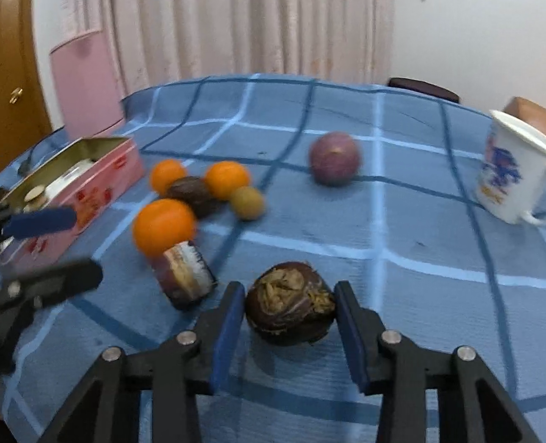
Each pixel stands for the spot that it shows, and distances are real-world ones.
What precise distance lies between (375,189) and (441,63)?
2438 millimetres

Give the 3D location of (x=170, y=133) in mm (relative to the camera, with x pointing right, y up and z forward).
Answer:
(-166, 142, 378)

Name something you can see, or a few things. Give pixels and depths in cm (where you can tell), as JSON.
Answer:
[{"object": "blue checked tablecloth", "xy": [422, 272], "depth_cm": 15.6}, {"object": "printed white mug", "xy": [514, 174]}]

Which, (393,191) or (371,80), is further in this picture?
(371,80)

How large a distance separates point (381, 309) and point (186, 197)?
15.5 cm

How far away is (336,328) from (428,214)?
0.463ft

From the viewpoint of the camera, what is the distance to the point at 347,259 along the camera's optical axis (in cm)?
16.8

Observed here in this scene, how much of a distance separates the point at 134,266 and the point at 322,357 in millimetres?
144

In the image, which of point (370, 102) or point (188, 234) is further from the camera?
point (370, 102)

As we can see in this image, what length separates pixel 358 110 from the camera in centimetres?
34.1

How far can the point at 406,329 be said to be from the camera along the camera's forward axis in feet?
0.412

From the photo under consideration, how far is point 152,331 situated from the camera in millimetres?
135

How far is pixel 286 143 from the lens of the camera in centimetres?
31.2

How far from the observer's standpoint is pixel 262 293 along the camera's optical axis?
0.113 metres

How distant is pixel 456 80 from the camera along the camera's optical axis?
1627mm

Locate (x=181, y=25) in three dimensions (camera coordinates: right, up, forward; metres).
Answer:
(-0.436, 0.904, 0.893)

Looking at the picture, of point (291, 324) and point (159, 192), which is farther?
point (159, 192)

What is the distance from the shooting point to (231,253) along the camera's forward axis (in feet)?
0.597
